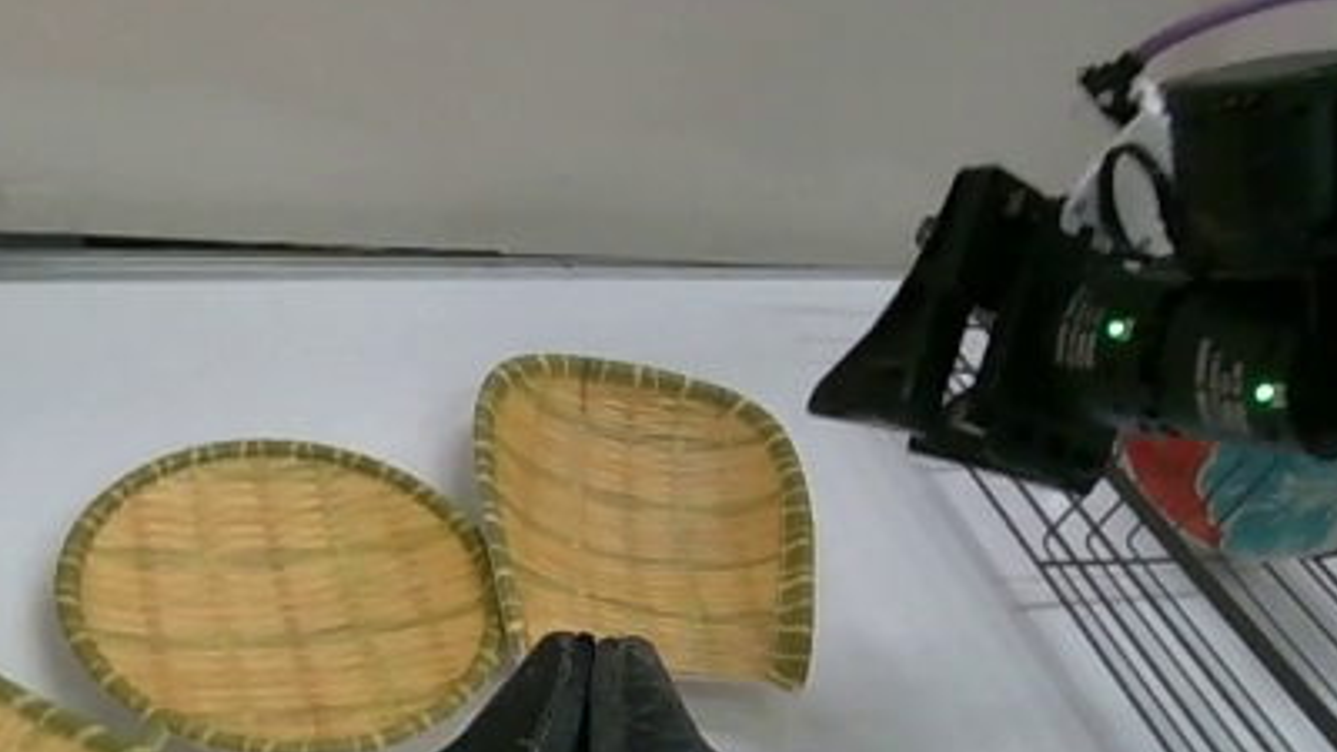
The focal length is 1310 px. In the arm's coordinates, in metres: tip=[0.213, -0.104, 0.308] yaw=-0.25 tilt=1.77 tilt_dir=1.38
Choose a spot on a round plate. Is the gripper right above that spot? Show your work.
Round plate: at (272, 596)
Going straight down, the gripper lands: below the image
Error right in the image ≈ -0.075 m
Error up in the image ≈ 0.288 m
Image right, in the arm's axes = (cos(yaw), sin(yaw)) = (cos(-0.25), sin(-0.25)) = (0.969, -0.247)
Image up, in the arm's axes = (-sin(yaw), cos(yaw)) = (0.247, 0.969)
Move = error right × image right + error up × image up = -0.075 × (0.969, -0.247) + 0.288 × (0.247, 0.969) = (-0.002, 0.298) m
Goal = tip + move = (0.213, -0.104) + (-0.002, 0.298) = (0.211, 0.194) m
Length of the move = √((-0.002)² + 0.298²) = 0.298 m
Lined up (within 0.02 m)? 0.298 ≥ 0.02, so no
